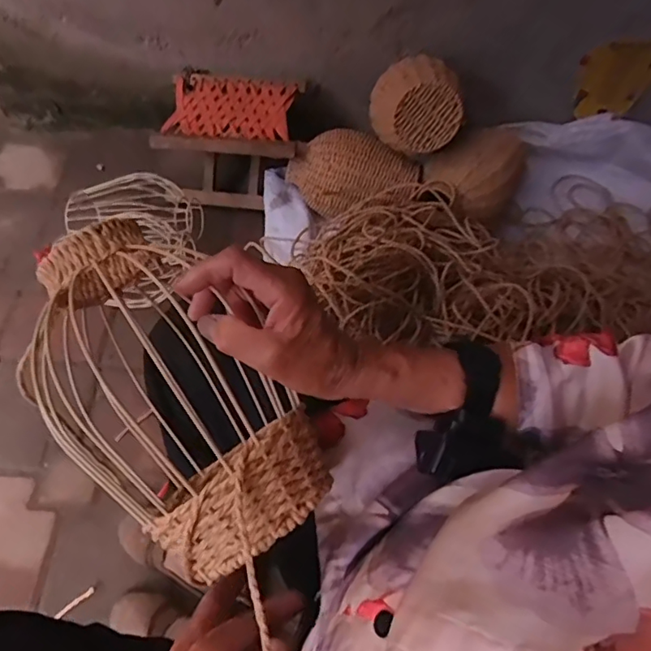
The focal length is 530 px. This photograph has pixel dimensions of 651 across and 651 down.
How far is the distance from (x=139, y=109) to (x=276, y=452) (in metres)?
1.17

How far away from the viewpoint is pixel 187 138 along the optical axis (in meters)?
1.05

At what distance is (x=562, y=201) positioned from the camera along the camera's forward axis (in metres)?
1.37

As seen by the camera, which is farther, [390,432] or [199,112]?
[199,112]

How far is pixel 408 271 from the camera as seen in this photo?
91.6cm

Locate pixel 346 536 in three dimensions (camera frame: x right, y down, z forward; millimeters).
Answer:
(13, 144, 366)

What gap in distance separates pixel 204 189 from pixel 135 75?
295 millimetres

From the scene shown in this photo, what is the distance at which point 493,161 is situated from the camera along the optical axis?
111.7 centimetres

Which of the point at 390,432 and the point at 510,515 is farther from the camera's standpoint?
the point at 390,432

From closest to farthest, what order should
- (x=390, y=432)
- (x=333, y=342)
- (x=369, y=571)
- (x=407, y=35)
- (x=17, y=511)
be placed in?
(x=369, y=571) < (x=333, y=342) < (x=390, y=432) < (x=17, y=511) < (x=407, y=35)

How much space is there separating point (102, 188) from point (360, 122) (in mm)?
692

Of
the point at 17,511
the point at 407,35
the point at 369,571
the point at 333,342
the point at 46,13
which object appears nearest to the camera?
the point at 369,571

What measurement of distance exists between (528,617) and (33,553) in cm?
81.1

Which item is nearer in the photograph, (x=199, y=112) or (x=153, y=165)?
(x=199, y=112)

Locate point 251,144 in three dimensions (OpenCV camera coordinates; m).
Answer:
(-0.155, -0.372, 1.075)

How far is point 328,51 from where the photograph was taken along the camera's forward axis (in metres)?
1.18

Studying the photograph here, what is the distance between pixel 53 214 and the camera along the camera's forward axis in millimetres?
1182

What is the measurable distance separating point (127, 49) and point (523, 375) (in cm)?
111.9

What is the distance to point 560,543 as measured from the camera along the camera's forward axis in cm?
24.9

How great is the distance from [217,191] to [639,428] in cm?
103.8

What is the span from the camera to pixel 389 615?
28.5cm

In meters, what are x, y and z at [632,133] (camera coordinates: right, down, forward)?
(0.670, -0.423, 1.224)

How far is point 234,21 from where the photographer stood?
108.3 cm
